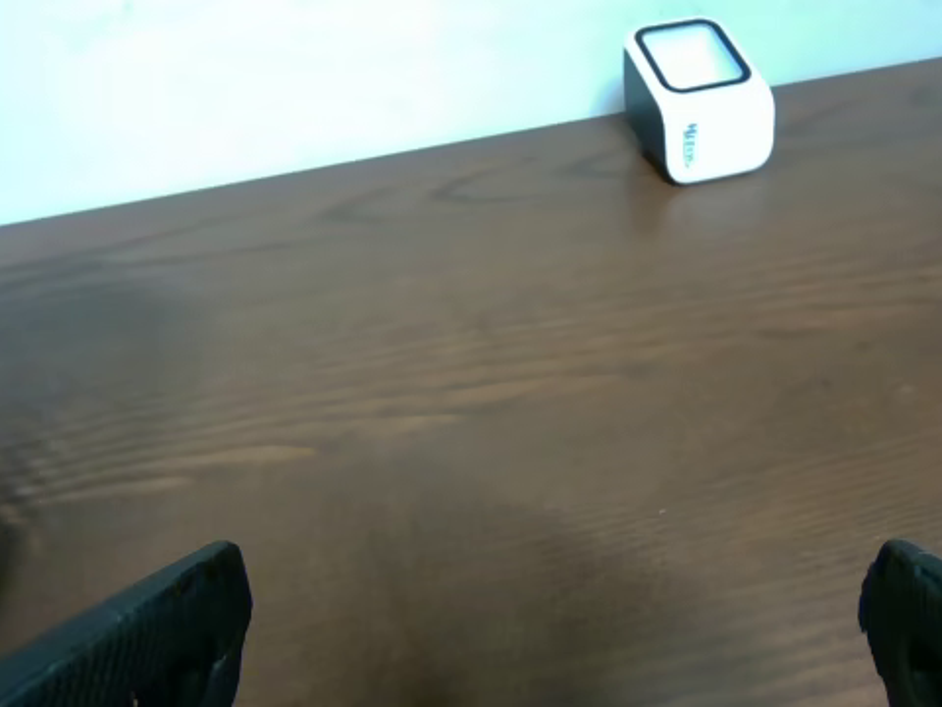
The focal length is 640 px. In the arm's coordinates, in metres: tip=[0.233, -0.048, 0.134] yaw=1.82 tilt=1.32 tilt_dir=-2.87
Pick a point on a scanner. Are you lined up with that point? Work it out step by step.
Scanner: at (701, 99)
Spot straight below the gripper: below the picture
Offset right in the picture ≈ 0.103 m
Offset up in the picture ≈ 0.400 m
Picture right, in the arm's axes = (cos(yaw), sin(yaw)) = (cos(1.82), sin(1.82)) = (-0.247, 0.969)
Picture up, in the arm's axes = (-sin(yaw), cos(yaw)) = (-0.969, -0.247)
Move = offset right × picture right + offset up × picture up = 0.103 × (-0.247, 0.969) + 0.400 × (-0.969, -0.247) = (-0.413, 0.001) m
New position = tip + move = (0.233, -0.048) + (-0.413, 0.001) = (-0.180, -0.047) m
Distance to move = √((-0.413)² + 0.001²) = 0.413 m
Lined up (within 0.02 m)? 0.413 ≥ 0.02, so no
